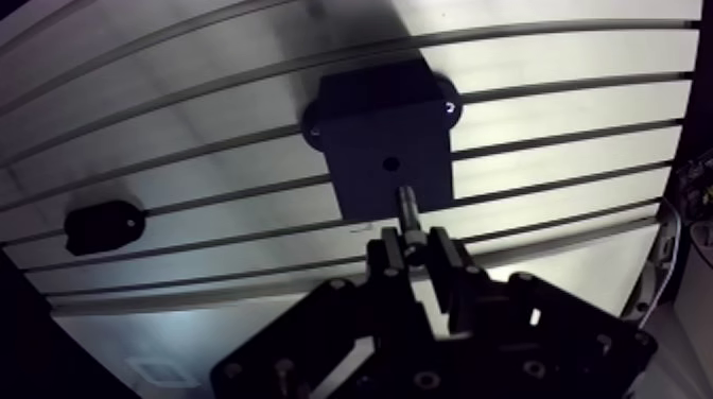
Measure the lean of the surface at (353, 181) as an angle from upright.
~88 degrees
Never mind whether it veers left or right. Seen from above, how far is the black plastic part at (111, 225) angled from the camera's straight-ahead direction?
~84 degrees
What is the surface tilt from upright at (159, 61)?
~90 degrees
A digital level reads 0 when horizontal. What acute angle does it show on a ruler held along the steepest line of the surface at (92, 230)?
~32 degrees
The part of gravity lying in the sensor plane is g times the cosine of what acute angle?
~51 degrees
